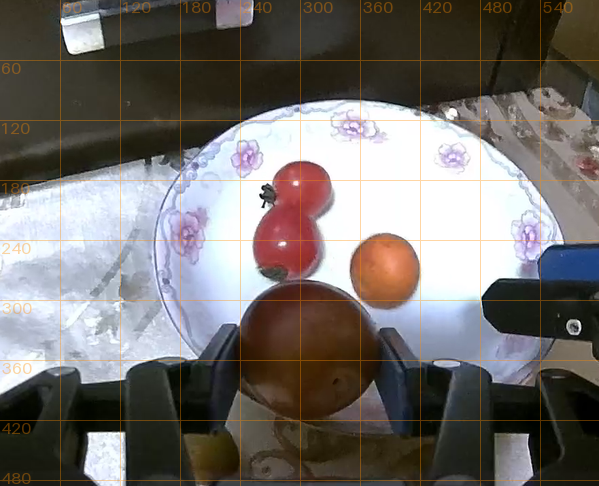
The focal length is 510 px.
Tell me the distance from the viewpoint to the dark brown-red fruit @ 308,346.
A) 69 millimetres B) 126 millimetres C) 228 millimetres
B
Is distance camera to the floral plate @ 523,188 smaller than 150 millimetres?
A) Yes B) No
B
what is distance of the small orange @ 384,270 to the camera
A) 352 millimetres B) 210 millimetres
B
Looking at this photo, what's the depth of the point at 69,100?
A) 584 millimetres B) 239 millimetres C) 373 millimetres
B
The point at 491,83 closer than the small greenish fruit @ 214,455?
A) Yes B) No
B
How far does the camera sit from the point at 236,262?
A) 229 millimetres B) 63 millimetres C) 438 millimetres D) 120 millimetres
A
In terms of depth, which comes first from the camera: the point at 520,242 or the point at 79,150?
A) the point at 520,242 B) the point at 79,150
A
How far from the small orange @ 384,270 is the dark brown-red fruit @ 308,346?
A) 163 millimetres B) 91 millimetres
B
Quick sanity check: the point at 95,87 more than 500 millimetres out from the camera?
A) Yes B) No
B
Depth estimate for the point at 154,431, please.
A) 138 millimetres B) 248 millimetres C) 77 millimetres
C
